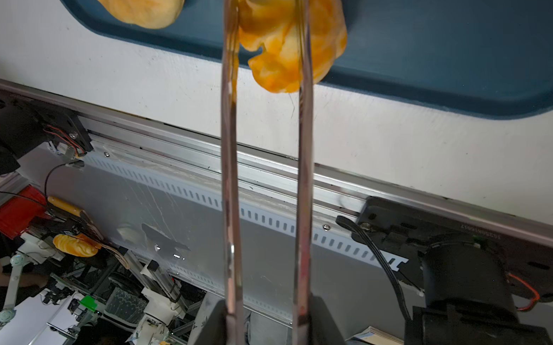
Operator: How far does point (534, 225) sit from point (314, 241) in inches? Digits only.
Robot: 8.7
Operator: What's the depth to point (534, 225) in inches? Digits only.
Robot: 9.1
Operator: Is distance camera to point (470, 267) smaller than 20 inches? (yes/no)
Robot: Yes.
